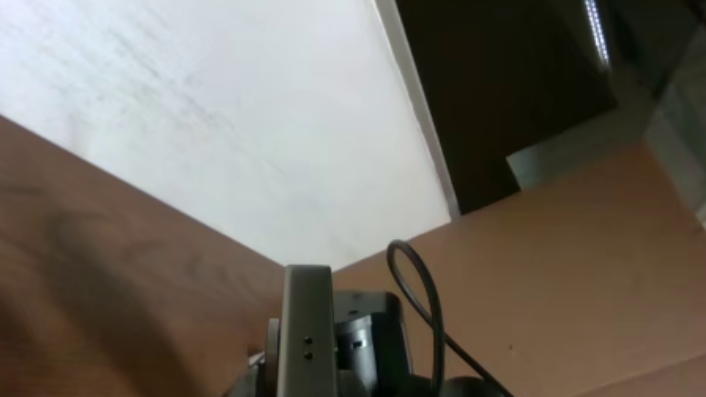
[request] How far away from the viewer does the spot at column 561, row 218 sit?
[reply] About 1.042 m.
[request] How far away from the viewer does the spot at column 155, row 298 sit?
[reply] About 0.584 m.
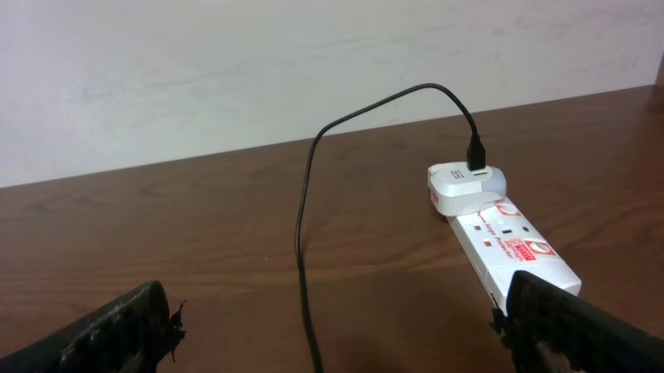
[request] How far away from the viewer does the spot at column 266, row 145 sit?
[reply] About 0.623 m.
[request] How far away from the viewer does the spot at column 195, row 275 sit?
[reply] About 0.359 m.
